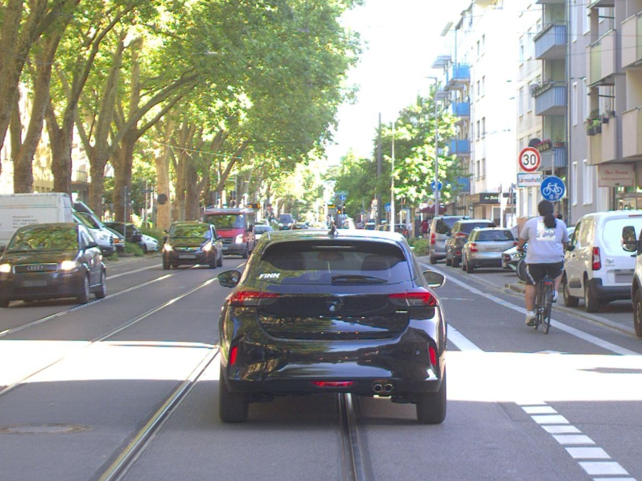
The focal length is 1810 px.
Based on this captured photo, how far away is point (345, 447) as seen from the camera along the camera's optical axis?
40.3 feet

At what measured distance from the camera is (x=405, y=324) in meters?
12.7

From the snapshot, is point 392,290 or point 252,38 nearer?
point 392,290

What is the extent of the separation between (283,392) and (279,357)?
255 mm

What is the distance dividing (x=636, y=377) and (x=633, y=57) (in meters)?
41.4

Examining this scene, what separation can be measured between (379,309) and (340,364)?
0.51m

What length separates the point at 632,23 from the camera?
58.4 meters

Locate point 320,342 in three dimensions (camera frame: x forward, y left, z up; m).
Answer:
(12.65, 0.00, -0.71)

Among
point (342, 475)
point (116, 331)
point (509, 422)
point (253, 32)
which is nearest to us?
point (342, 475)

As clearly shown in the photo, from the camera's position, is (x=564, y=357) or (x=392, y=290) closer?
(x=392, y=290)

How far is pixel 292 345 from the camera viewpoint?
12.6m

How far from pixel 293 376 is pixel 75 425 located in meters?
1.89

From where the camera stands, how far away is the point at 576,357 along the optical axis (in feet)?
68.1

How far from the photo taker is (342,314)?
12.7 m

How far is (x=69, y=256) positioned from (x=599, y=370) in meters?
16.4

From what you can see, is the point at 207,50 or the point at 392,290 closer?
the point at 392,290

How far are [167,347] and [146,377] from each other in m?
3.84

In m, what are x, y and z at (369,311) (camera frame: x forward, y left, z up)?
(12.69, -0.34, -0.49)

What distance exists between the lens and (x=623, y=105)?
222ft

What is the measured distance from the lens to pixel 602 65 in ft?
241

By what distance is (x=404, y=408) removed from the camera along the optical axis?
13.0m

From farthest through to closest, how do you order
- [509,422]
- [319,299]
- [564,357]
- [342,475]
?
1. [564,357]
2. [509,422]
3. [319,299]
4. [342,475]

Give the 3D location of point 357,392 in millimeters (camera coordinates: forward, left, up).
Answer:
(12615, -256, -1049)
